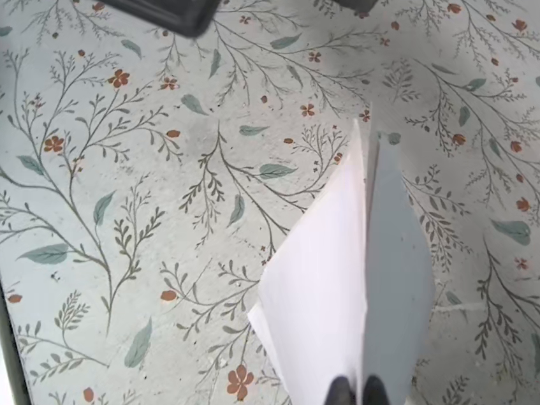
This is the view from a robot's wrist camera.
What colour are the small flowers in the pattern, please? The small flowers are orange-brown.
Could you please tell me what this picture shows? It shows a folded white sheet that looks like paper, near dark gripper tips, above a surface with a floral pattern.
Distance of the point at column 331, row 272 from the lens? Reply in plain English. Depth: 115 millimeters.
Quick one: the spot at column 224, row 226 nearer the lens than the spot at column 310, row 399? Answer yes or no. no
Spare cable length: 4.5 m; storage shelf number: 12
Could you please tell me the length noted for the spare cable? It is 4.5 m.
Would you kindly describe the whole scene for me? A pale surface printed with leafy stems and little blossoms fills most of the view. A white, folded, paper-like item stands out near the lower middle, with two dark tips at the bottom edge. Parts of dark objects can also be seen along the top edge.
